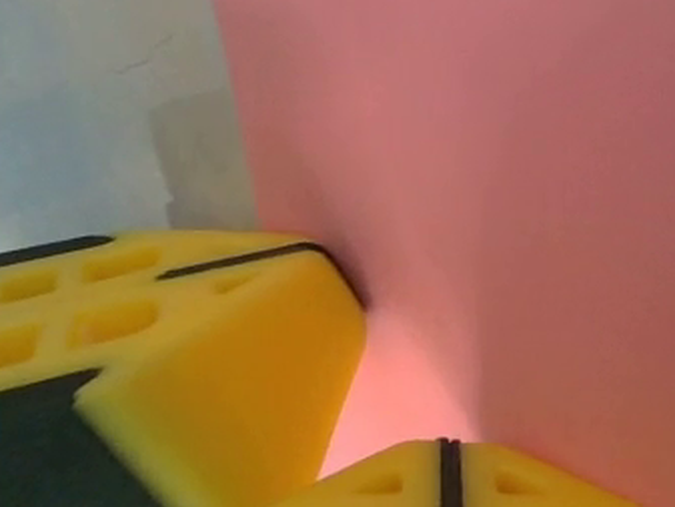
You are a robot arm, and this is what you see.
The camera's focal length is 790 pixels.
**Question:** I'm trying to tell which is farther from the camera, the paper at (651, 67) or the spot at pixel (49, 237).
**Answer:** The spot at pixel (49, 237)

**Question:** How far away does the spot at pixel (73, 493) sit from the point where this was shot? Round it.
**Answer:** 0.08 meters

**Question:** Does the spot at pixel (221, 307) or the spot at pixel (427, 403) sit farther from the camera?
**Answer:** The spot at pixel (427, 403)

